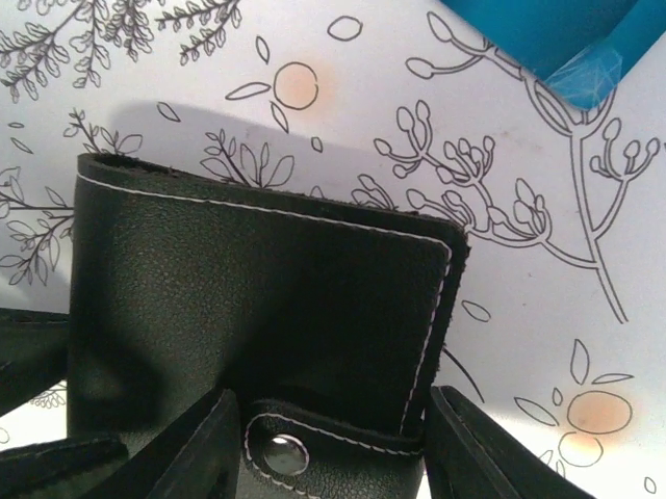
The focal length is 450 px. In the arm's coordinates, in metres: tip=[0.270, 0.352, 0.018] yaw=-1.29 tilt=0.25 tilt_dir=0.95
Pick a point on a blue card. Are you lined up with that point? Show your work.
Blue card: at (575, 41)
Going straight down, the gripper lands at: (337, 412)
Offset right in the image ≈ 0.043 m
Offset up in the image ≈ 0.072 m
Image right, in the arm's axes = (cos(yaw), sin(yaw)) = (cos(-1.29), sin(-1.29)) = (0.277, -0.961)
Image up, in the arm's axes = (-sin(yaw), cos(yaw)) = (0.961, 0.277)
Move = offset right × image right + offset up × image up = 0.043 × (0.277, -0.961) + 0.072 × (0.961, 0.277) = (0.081, -0.021) m
Target = tip + move = (0.270, 0.352) + (0.081, -0.021) = (0.351, 0.331) m
Distance to move = √(0.081² + (-0.021)²) = 0.084 m
Lined up (within 0.02 m)? 0.084 ≥ 0.02, so no
